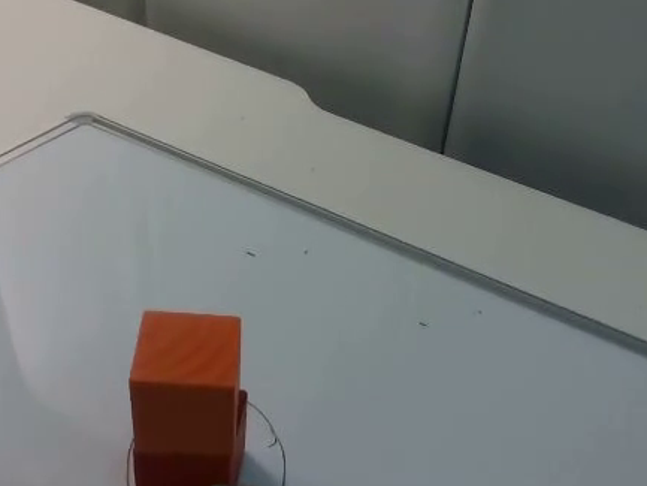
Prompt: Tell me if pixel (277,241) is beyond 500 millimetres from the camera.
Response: yes

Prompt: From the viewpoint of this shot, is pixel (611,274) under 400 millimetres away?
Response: no

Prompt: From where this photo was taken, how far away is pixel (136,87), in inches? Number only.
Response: 34.9

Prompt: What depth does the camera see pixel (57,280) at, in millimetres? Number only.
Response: 624

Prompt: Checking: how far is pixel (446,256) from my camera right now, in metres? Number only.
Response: 0.704

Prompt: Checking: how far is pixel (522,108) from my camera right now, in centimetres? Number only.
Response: 84.5

